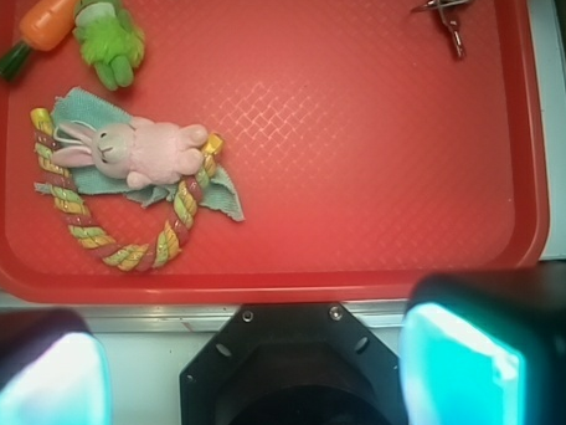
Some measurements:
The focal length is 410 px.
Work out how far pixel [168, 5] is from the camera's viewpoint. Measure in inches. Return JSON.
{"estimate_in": 11.4}
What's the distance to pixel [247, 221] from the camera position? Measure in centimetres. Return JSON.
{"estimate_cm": 29.3}
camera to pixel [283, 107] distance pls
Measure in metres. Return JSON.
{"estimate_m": 0.298}
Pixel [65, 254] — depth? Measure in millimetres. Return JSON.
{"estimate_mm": 281}
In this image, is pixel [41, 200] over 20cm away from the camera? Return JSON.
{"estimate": true}
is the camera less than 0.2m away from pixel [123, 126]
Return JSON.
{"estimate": false}
